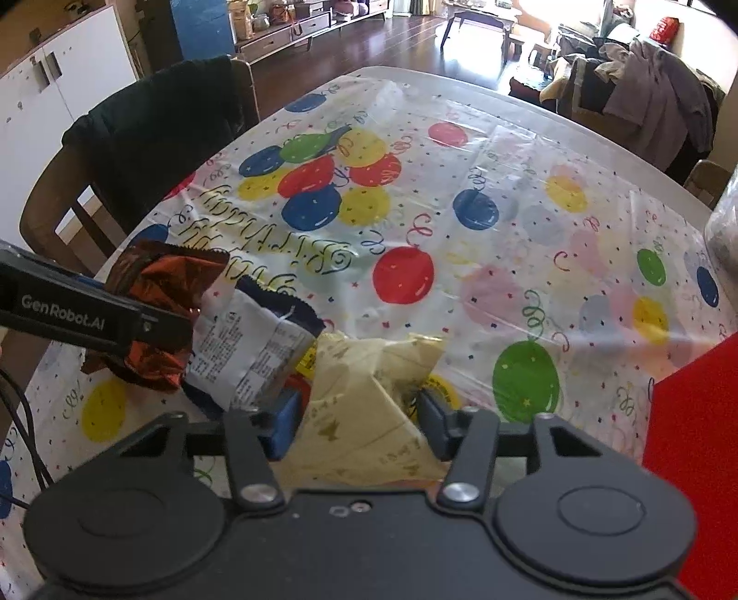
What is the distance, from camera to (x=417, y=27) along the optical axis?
2876 millimetres

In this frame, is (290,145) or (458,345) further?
(290,145)

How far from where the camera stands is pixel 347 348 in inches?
5.07

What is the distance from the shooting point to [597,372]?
0.602 feet

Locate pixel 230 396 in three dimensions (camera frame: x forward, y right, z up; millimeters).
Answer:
(157, -65, -40)

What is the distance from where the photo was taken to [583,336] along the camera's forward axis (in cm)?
19.6

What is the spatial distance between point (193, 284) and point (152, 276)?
25 mm

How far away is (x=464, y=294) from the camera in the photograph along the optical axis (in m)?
0.212

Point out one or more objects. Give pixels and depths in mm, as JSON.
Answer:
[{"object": "white snack bag", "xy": [248, 351], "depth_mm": 169}, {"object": "pale yellow snack bag", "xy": [369, 416], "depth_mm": 111}]

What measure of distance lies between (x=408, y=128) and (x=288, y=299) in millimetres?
234

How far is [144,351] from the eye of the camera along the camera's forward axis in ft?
0.480

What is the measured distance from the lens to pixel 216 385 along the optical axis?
0.161 metres

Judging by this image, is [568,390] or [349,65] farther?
[349,65]

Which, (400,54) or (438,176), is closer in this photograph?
(438,176)

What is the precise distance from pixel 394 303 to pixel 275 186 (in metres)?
0.145

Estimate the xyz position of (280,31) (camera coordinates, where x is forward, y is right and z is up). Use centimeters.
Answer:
(181.4, -59.7, 206.6)

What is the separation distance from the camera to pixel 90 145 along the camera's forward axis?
323mm

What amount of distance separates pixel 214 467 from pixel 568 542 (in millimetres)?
171
